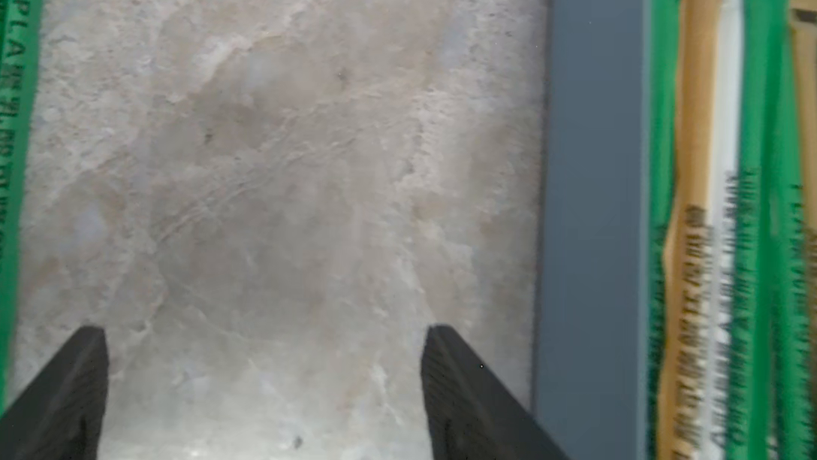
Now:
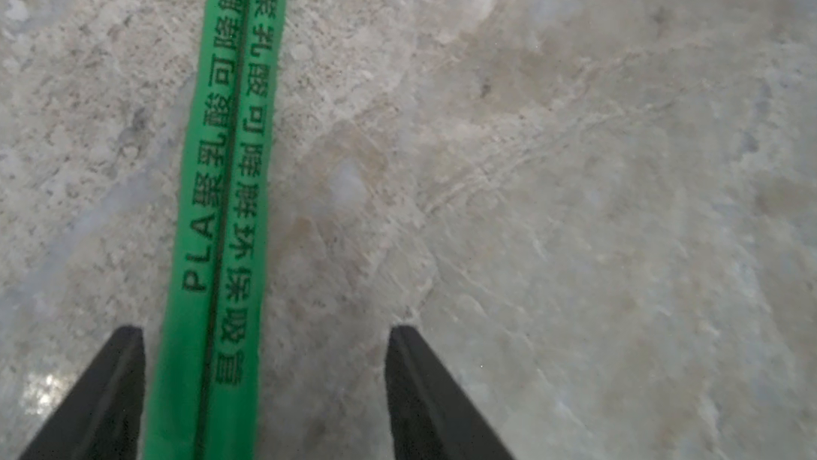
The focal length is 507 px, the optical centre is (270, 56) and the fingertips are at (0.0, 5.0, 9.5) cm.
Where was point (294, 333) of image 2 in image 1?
[42, 355]
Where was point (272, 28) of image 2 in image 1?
[17, 98]
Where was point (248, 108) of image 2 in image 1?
out of view
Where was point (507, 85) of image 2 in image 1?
[226, 133]
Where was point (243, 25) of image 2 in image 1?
out of view
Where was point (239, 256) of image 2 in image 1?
out of view
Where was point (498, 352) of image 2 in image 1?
[217, 350]
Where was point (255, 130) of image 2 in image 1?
out of view
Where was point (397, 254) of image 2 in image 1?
[134, 278]
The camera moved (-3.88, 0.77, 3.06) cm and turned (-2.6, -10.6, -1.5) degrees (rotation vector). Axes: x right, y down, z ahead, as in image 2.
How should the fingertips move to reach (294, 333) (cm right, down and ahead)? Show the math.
In image 1: (42, 355)
Lens distortion: small
Corrected for the turn = (42, 355) rotated by (2.6, 10.6, 1.5) degrees = (145, 303)
Disparity in x = 145 - 294 = -149 px
Pixels from centre = 145 - 270 = -125 px
Depth = (focal length · move right - pixels from centre · move ahead) / disparity = (507 · (-3.88) - (-125) · 3.06) / (-149) = (-1967.16 - (-382.5)) / (-149) = -1584.66 / (-149) = 10.6 cm
Right of the camera ≈ 0.5 cm
Down from the camera ≈ 5.4 cm
Offset = (right, down, depth) - fingertips = (0.5, 5.4, 10.6) - (0.0, 5.0, 9.5) = (0.5, 0.4, 1.1) cm
Would the fingertips close on that exact spot? maybe
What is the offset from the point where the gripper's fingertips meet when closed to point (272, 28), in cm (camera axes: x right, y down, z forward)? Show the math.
In image 1: (17, 98)
Lens distortion: small
Corrected for the turn = (17, 98) rotated by (2.6, 10.6, 1.5) degrees = (125, 68)
Disparity in x = 125 - 272 = -147 px
Pixels from centre = 125 - 270 = -145 px
Depth = (focal length · move right - pixels from centre · move ahead) / disparity = (507 · (-3.88) - (-145) · 3.06) / (-147) = (-1967.16 - (-443.7)) / (-147) = -1523.46 / (-147) = 10.4 cm
Right of the camera = (x - centre x) · depth / focal length = (272 - 270) · 10.4 / 507 = 0.0 cm
Down from the camera = (y - centre y) · depth / focal length = (28 - 56) · 10.4 / 507 = -0.6 cm
Offset = (right, down, depth) - fingertips = (0.0, -0.6, 10.4) - (0.0, 5.0, 9.5) = (0.0, -5.6, 0.9) cm
Would the fingertips close on that exact spot? no
